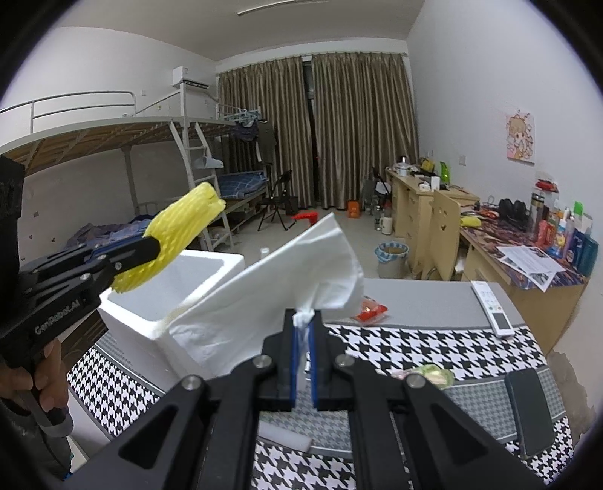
### Let me know the depth of pixel (242, 84). Give it in metres.
roughly 3.10 meters

### Less than 1 meter from the camera: is that where pixel (153, 111) is?
no

### Point to a white tissue, then give the depth in metres. Write "none" for anything that's not in the picture.
(286, 290), 0.12 meters

### Locate a red packet and estimate the distance from the camera (metres). Write "none" for anything that's not in the picture.
(371, 308), 0.39 meters

### Where in the image do you see the white remote control, and how far from the camera (in metres)? Write "none" for anything that's not in the picture.
(491, 307), 0.35 meters

